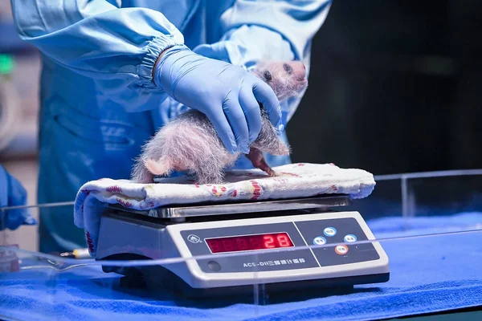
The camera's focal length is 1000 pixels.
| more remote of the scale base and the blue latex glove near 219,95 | blue latex glove |
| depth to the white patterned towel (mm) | 1089 |
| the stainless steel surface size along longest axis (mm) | 264 |
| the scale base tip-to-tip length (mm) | 294 |
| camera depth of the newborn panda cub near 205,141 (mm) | 1170 |
